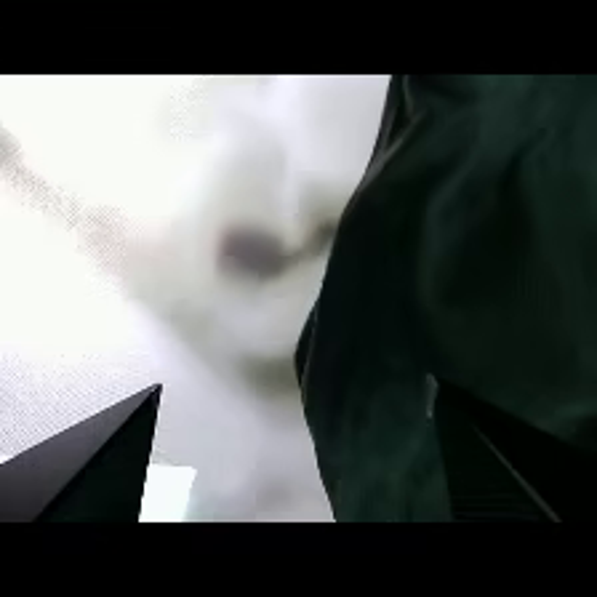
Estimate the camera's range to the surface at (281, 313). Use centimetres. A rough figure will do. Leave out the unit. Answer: 20
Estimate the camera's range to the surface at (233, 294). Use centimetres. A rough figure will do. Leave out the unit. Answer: 19
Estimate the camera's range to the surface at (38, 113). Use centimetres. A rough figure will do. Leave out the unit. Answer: 15
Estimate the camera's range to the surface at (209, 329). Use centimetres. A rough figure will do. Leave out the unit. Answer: 19
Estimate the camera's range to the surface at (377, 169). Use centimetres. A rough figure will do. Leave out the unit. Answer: 19
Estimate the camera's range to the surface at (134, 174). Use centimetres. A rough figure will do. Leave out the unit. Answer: 16
